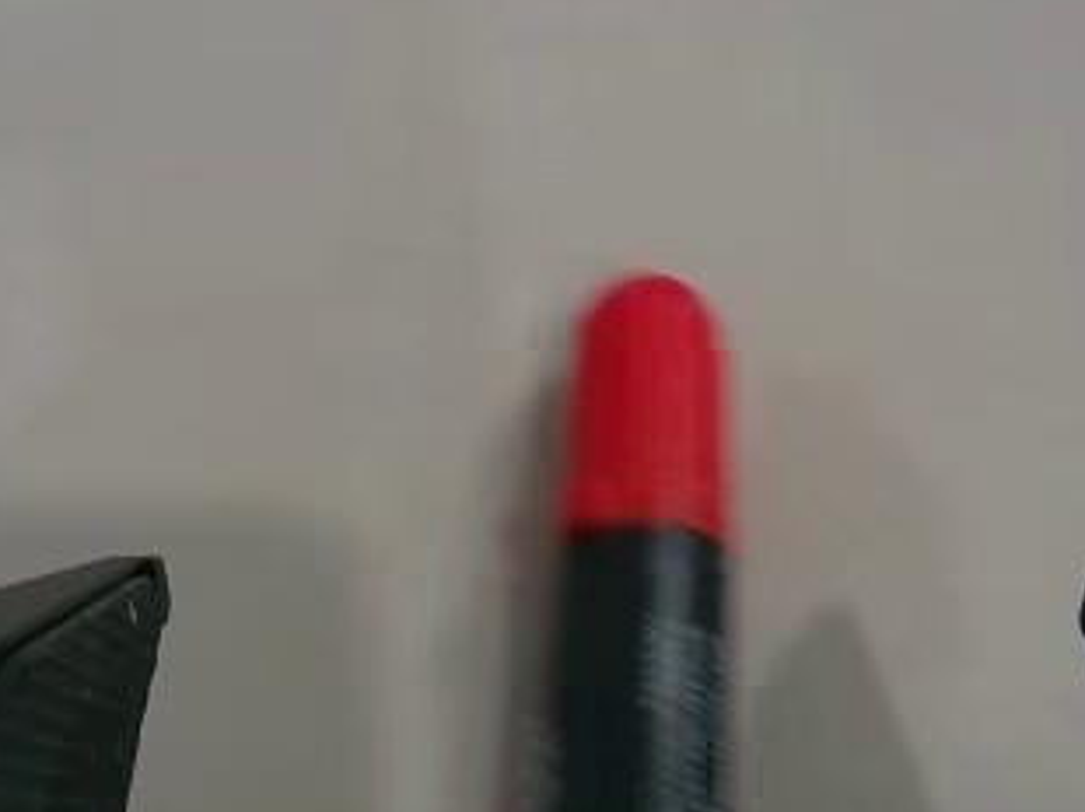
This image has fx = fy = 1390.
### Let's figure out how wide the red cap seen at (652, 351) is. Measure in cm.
~1.6 cm.

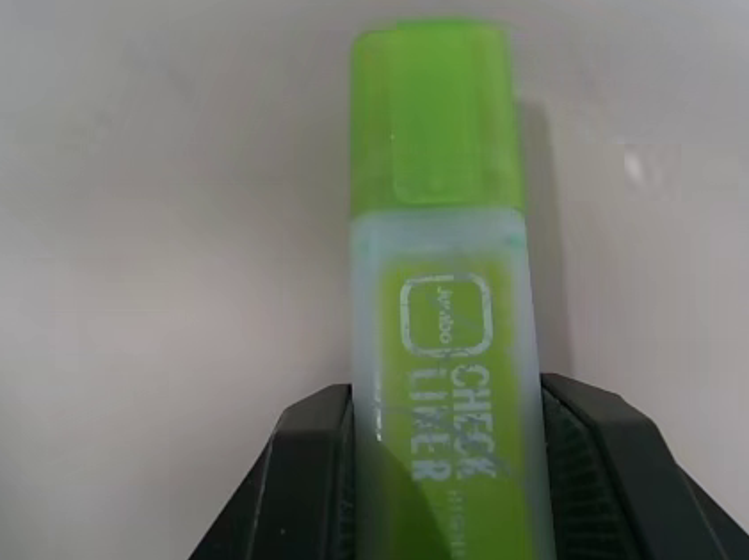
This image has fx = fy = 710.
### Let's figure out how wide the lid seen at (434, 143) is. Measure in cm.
~2.2 cm.

